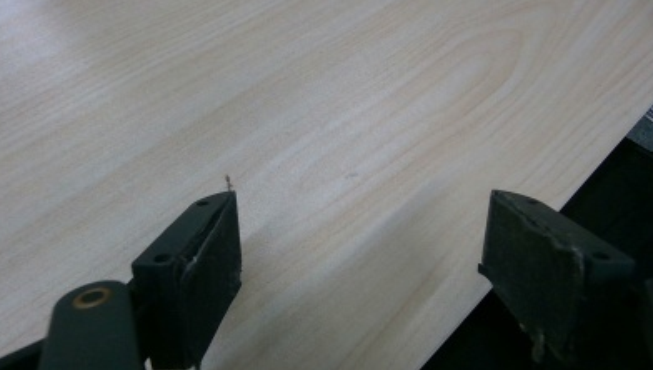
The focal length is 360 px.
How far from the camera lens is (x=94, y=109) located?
13.1 cm

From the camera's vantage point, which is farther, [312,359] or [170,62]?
[170,62]

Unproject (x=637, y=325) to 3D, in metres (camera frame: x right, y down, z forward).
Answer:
(0.052, 0.024, 0.059)

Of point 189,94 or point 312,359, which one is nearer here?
point 312,359

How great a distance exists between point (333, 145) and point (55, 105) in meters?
0.100

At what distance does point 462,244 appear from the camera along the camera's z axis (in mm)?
123

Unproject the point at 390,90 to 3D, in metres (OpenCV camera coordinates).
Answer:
(0.026, -0.038, 0.145)

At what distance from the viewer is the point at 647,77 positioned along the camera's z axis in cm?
16.0

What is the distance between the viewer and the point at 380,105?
5.60 inches

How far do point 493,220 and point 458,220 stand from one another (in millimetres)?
39

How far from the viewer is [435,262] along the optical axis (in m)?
0.120

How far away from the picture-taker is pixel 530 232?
75 mm

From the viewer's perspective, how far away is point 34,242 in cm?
11.2

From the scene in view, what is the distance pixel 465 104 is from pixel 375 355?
0.102 meters

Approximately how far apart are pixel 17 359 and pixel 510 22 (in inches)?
7.92

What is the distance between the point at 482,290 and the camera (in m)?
0.118

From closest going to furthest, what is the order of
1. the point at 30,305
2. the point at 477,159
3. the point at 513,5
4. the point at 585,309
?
the point at 585,309
the point at 30,305
the point at 477,159
the point at 513,5

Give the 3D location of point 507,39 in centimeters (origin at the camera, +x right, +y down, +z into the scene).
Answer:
(8.2, -6.6, 16.2)

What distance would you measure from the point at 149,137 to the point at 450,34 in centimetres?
13.2

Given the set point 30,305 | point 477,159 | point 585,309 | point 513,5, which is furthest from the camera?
point 513,5

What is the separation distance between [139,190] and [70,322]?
7.1 centimetres

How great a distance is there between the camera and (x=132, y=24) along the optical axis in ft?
0.481

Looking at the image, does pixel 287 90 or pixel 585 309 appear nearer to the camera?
pixel 585 309
